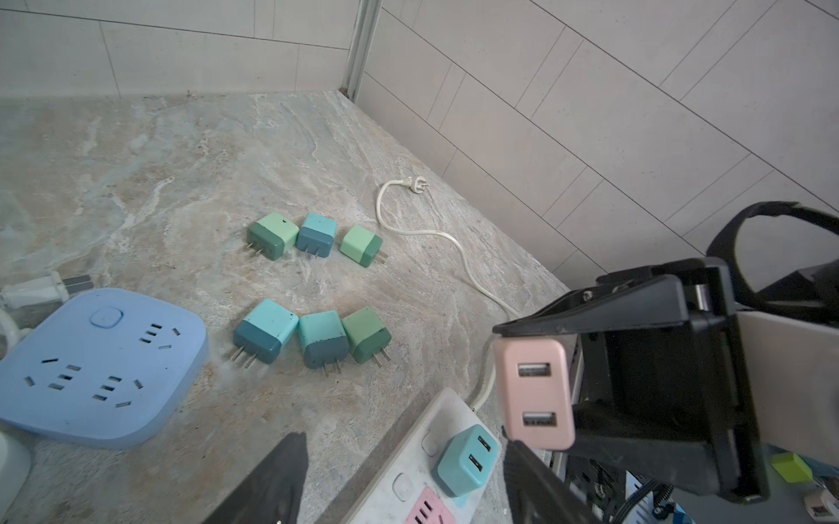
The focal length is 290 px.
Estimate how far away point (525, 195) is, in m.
0.64
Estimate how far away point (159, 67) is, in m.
0.44
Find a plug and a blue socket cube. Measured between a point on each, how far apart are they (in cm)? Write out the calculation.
Plug: at (461, 472), depth ≈ 22.4 cm
Blue socket cube: at (316, 237), depth ≈ 36.3 cm
Offset across the image ≈ 24.2 cm
Depth offset = 36.3 − 22.4 = 13.9 cm
Distance = √(offset across the image² + depth offset²) = √(24.2² + 13.9²) = 27.9 cm
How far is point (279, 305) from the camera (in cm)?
29.1
